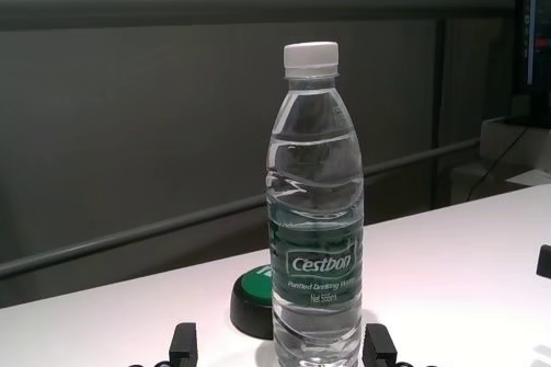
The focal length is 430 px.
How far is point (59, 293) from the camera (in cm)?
89.8
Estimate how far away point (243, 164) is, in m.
1.03
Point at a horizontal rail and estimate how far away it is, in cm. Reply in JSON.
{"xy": [34, 263], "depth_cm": 65.4}
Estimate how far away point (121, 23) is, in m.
0.60
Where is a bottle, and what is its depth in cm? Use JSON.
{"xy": [313, 160], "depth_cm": 25.4}
